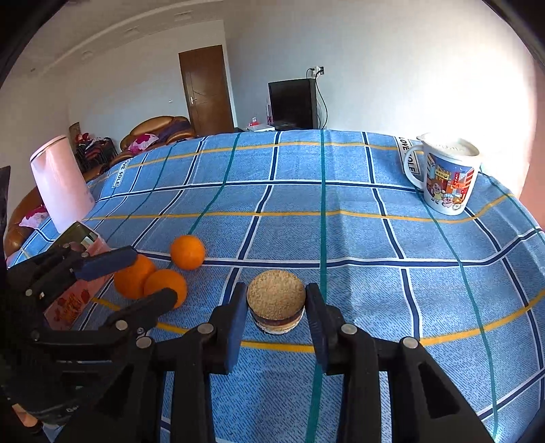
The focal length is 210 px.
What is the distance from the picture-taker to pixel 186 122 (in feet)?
9.88

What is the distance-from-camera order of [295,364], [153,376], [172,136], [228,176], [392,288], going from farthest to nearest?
[172,136]
[228,176]
[392,288]
[295,364]
[153,376]

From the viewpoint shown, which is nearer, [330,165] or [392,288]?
[392,288]

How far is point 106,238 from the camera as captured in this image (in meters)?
0.26

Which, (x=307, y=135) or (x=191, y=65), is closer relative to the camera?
(x=307, y=135)

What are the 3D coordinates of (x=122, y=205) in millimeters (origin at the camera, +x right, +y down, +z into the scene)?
(-305, -58, 336)

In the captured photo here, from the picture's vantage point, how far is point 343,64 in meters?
1.00

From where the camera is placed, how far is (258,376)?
0.11 metres

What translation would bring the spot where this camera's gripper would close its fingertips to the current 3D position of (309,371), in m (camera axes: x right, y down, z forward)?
(0.021, 0.051, -0.018)

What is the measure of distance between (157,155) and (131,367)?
1.485ft

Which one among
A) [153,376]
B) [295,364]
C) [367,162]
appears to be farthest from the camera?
[367,162]

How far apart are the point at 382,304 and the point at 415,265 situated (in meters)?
0.06

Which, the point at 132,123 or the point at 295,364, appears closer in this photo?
the point at 295,364

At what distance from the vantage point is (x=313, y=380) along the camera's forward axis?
10.6cm

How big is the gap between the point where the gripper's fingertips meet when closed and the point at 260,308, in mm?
21

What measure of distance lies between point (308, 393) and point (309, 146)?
0.33 meters

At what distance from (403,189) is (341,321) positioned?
274mm

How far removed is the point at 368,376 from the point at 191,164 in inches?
15.70

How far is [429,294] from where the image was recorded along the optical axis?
0.462ft

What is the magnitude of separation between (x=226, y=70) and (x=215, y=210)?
447.1cm

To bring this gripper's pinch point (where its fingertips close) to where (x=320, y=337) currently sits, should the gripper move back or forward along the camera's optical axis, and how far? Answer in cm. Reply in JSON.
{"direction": "back", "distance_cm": 5.1}

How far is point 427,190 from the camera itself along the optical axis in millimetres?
235

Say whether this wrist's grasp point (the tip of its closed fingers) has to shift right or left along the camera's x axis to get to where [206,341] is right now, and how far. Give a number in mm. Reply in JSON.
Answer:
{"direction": "left", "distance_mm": 28}

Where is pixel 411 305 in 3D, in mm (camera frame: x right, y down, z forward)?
(110, 57, 136)

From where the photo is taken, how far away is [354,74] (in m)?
0.97

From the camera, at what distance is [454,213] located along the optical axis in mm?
212

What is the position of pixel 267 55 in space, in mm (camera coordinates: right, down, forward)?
(-86, -2087, 1768)
